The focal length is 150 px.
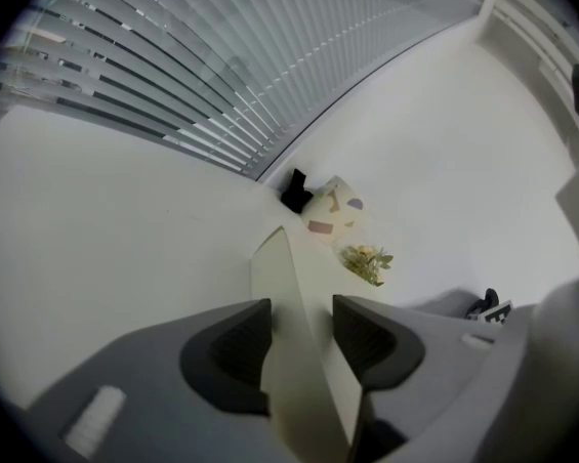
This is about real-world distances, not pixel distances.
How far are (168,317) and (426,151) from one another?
838 mm

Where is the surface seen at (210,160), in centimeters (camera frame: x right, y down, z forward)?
(-17.7, -15.7, 30.7)

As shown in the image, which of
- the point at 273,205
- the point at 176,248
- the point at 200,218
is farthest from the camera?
the point at 273,205

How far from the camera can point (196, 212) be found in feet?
0.53

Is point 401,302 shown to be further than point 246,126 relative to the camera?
Yes

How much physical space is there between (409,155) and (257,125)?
0.60 meters

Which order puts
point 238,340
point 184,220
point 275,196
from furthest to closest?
1. point 275,196
2. point 184,220
3. point 238,340

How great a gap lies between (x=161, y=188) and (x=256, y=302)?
15.7cm

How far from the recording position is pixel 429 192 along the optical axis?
474 mm

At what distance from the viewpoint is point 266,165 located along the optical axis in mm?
419

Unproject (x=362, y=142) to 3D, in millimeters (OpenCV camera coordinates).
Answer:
(315, -387, 574)

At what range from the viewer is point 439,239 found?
1.539 feet

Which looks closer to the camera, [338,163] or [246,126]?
[246,126]

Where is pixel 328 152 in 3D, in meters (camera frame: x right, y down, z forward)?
(0.149, -0.309, 0.545)

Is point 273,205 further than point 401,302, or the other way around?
point 401,302

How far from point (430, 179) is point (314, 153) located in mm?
490

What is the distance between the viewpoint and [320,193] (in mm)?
494

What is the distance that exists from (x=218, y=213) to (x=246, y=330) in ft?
0.53

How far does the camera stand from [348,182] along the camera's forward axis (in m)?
0.62

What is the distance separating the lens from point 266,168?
1.384 ft

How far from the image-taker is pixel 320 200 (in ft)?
1.57

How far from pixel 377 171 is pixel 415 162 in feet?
0.55

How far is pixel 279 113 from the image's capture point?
1.037 feet
